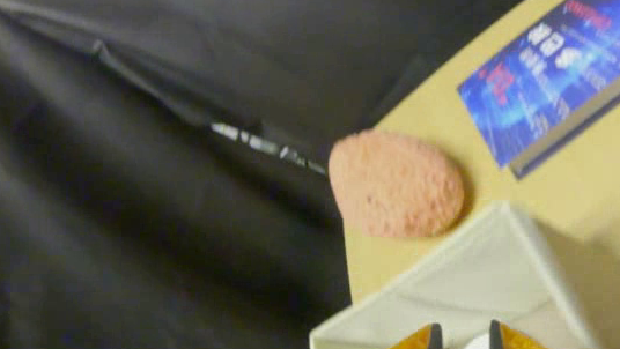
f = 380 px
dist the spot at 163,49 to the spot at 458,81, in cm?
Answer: 52.6 cm
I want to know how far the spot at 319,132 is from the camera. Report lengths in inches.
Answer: 29.8 in
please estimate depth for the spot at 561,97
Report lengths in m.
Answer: 0.292 m
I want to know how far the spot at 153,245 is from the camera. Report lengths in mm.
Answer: 535 mm
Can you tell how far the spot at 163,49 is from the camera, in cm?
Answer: 63.5 cm
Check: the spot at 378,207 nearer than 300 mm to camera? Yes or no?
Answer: no
